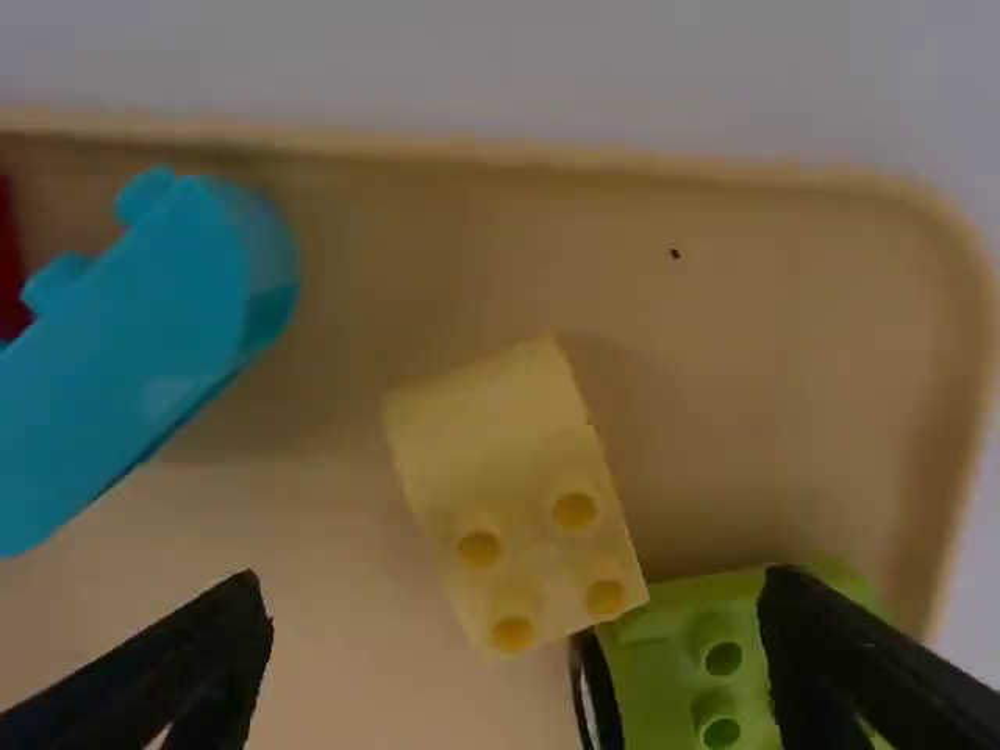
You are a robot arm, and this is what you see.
To tap the blue curved block @ x=142, y=346 on the edge farthest from the gripper, which edge should the gripper aim for, right or left as seen by the camera? Answer: Left
Suppose the blue curved block @ x=142, y=346 is rotated so it points at the pale yellow curved block @ x=524, y=500. Does it then point right or left in the camera's view? Answer: Right
Would a depth camera at this viewpoint give the blue curved block @ x=142, y=346 a greater depth reading than the green wheeled block @ x=711, y=664? Answer: No
Nudge the pale yellow curved block @ x=524, y=500 a little leftward in the picture: are the green wheeled block @ x=711, y=664 and the pale yellow curved block @ x=524, y=500 then further apart or closer together? Answer: Further apart
Of the statements the blue curved block @ x=142, y=346 is nearer or the green wheeled block @ x=711, y=664 is nearer, regarding closeness to the lens, which one is an error? Answer: The green wheeled block is nearer
